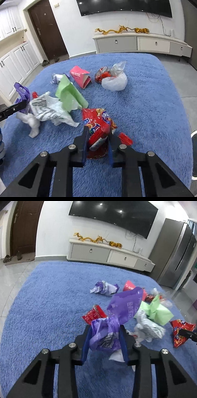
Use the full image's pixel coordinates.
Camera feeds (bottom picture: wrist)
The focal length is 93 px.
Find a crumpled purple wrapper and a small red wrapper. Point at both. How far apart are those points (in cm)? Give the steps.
Crumpled purple wrapper: at (105, 288), depth ~ 23.3 cm
Small red wrapper: at (93, 315), depth ~ 16.6 cm
Gap in the image plane ~ 6.2 cm
Depth gap = 23.3 - 16.6 = 6.7 cm
Total distance = sqrt(gap in the image plane**2 + depth gap**2) = sqrt(6.2**2 + 6.7**2) = 9.1 cm
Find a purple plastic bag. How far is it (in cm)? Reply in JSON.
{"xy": [121, 307], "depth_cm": 11.2}
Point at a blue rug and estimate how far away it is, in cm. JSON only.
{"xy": [46, 294], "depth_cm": 19.5}
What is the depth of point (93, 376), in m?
0.109
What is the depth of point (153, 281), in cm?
46.5
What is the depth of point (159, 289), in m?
0.417
